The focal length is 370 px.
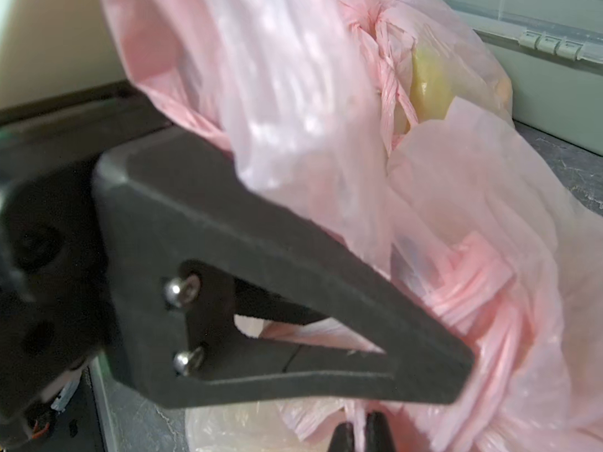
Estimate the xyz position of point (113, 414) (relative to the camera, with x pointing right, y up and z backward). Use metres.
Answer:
(-0.163, -0.156, -0.351)

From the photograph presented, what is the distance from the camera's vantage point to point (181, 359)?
9.5 centimetres

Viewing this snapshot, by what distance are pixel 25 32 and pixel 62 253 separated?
38 mm

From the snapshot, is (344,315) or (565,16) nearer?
(344,315)

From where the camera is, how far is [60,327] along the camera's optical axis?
0.091 m

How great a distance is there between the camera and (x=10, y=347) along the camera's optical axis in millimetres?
84

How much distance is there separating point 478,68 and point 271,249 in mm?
340

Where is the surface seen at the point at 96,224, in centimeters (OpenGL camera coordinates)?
(-4.1, 0.0, -8.3)

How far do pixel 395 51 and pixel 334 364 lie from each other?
0.230 meters

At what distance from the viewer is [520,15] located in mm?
352

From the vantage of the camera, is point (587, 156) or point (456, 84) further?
point (587, 156)

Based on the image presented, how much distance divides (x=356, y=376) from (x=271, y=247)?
0.120ft

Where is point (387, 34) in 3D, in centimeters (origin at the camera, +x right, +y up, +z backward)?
(6.5, 13.1, -27.2)

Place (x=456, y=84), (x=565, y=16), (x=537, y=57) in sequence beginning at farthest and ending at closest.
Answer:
(x=537, y=57)
(x=565, y=16)
(x=456, y=84)

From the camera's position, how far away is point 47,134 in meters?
0.080

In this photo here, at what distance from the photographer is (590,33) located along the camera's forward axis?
303 millimetres

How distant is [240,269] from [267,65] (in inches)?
1.41

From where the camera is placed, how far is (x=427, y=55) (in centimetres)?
26.4

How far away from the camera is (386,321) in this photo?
0.075 meters

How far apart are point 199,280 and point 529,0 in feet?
1.347

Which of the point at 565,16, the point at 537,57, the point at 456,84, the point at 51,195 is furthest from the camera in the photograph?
the point at 537,57

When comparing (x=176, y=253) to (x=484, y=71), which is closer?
(x=176, y=253)

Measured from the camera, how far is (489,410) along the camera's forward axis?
0.080 m
